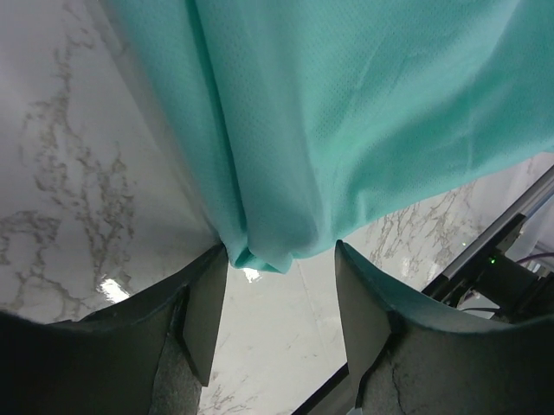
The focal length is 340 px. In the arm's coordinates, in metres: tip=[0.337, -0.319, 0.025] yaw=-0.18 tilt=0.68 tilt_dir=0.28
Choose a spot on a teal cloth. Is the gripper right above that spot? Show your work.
Teal cloth: at (322, 116)
Going straight down, the gripper lands at: (278, 251)
Error right in the picture ~ 0.028 m
Error up in the picture ~ 0.053 m
Picture right, in the arm's axes = (cos(yaw), sin(yaw)) = (cos(-0.18), sin(-0.18)) = (0.984, -0.179)
Picture up, in the arm's axes = (-sin(yaw), cos(yaw)) = (0.179, 0.984)
Move = error right * picture right + error up * picture up = 0.028 * (0.984, -0.179) + 0.053 * (0.179, 0.984) = (0.037, 0.047) m
Target = tip + move = (0.337, -0.319) + (0.037, 0.047) = (0.374, -0.272) m
Distance to move = sqrt(0.037**2 + 0.047**2) = 0.060 m
Lined up (within 0.02 m)? 0.060 >= 0.02, so no
